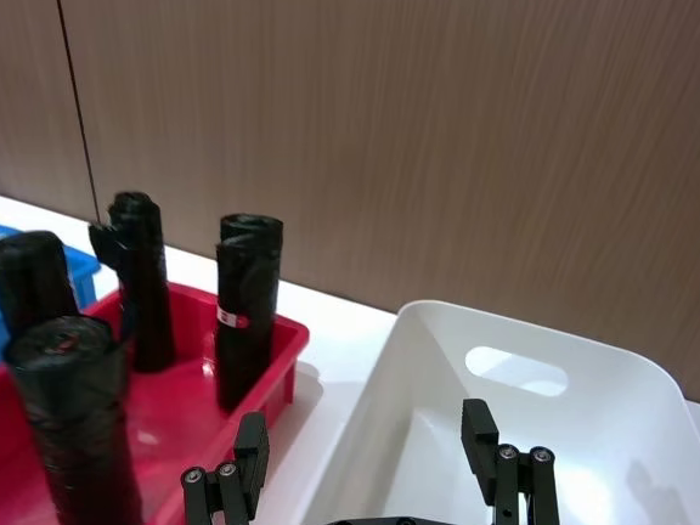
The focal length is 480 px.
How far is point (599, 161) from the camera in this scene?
414 millimetres

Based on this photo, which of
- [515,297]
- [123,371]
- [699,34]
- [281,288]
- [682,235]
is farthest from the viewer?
[281,288]

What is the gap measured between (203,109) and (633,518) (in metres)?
0.538

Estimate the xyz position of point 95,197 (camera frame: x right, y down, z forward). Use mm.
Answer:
(-348, -89, 655)

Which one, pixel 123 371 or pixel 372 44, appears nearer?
pixel 123 371

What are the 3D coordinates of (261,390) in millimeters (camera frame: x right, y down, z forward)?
(-62, 90, 334)

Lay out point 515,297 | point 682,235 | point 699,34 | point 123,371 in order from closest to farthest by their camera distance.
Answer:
point 123,371, point 699,34, point 682,235, point 515,297

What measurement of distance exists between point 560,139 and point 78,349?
1.305ft

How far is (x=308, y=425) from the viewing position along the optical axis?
15.82 inches

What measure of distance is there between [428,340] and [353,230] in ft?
0.631

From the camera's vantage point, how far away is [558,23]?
1.258 feet

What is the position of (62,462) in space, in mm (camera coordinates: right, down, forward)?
(-139, 97, 229)

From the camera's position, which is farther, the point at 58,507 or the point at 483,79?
the point at 483,79

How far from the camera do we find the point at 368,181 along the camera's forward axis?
50.2 cm

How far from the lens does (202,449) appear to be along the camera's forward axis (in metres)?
0.364

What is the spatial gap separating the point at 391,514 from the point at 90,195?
570 millimetres

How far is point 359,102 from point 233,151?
0.532 feet

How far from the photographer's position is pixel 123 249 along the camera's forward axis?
14.53 inches

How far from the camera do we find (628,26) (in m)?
0.367

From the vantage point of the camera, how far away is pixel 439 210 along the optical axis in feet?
1.600

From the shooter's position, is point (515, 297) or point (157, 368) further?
point (515, 297)

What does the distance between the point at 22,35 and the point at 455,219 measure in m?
0.557

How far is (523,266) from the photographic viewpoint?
48.1cm
